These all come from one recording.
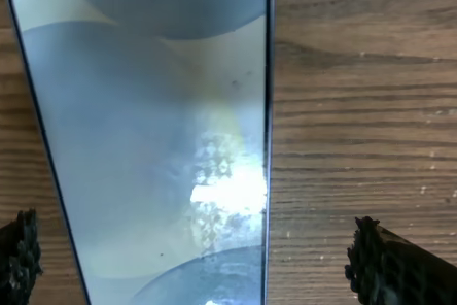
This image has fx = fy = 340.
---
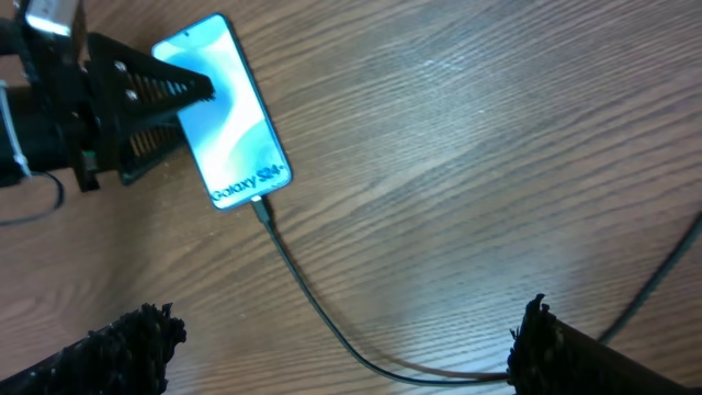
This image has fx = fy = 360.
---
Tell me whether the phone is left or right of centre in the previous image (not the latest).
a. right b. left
b. left
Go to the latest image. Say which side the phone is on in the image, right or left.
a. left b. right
a. left
